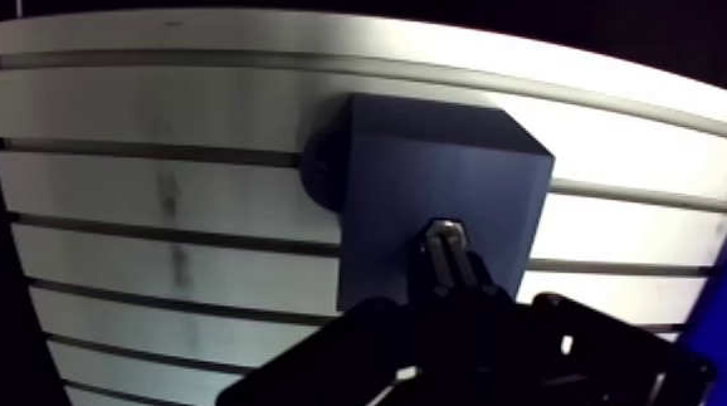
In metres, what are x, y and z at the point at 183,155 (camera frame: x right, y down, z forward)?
(-0.095, -0.026, 0.242)

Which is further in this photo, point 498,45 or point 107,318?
point 107,318

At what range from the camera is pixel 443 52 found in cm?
21.7

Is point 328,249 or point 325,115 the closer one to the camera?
point 325,115

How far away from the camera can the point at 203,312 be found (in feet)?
0.928

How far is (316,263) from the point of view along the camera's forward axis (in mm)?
265

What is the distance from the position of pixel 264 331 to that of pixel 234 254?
0.057 m

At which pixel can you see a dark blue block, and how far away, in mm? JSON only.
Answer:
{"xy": [393, 184], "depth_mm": 170}

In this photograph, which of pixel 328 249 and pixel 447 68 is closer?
pixel 447 68

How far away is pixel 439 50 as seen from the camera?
8.55 inches

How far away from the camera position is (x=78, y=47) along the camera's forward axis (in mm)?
209

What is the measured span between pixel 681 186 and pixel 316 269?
0.225 m

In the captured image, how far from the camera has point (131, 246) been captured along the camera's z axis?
0.260 metres

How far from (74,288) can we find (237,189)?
14.6cm

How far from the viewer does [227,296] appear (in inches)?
10.79

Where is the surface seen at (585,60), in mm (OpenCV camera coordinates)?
(112, -72, 218)

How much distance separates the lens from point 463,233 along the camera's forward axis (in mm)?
176

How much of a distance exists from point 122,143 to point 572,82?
239 millimetres
